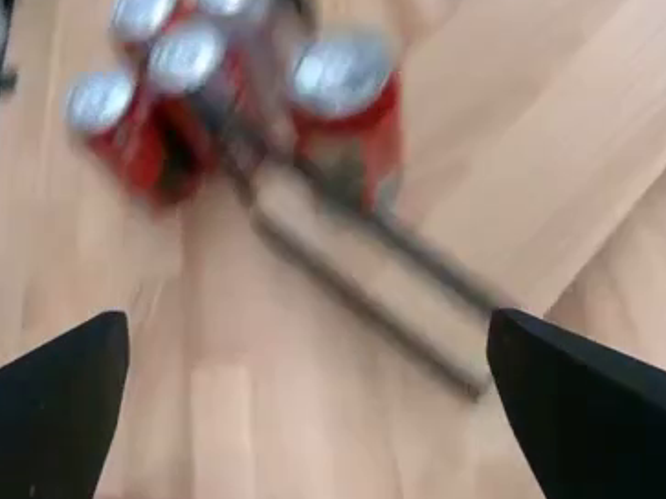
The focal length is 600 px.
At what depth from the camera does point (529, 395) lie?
0.328 feet

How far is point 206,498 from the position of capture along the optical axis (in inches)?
15.39

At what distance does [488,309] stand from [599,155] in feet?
0.43

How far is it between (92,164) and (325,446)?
0.32 meters

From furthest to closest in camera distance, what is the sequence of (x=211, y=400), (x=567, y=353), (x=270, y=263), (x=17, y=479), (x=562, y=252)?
1. (x=270, y=263)
2. (x=211, y=400)
3. (x=562, y=252)
4. (x=567, y=353)
5. (x=17, y=479)

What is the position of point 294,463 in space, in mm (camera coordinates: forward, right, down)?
(395, -26, 139)

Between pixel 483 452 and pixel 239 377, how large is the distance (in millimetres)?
166

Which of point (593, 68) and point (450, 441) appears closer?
point (450, 441)

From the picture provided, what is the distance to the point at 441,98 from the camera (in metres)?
0.45

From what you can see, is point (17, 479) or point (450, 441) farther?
point (450, 441)

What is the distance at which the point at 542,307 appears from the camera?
0.38 meters

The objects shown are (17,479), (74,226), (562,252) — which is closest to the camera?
(17,479)

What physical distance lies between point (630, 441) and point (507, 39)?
0.43m

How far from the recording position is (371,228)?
16.01 inches

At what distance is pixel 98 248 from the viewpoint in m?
0.48

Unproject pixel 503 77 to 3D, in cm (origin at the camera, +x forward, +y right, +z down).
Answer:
(44.8, 12.3, -12.5)

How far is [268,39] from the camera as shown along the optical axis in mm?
448

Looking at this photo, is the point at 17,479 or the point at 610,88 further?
the point at 610,88

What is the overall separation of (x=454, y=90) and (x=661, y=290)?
19.2 cm

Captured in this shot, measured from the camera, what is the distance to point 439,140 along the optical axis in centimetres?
43.2

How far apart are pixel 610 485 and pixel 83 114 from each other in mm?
377

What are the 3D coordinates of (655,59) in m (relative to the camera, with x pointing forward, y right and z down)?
(0.438, 0.222, -0.132)

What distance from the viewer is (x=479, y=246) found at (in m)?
0.40
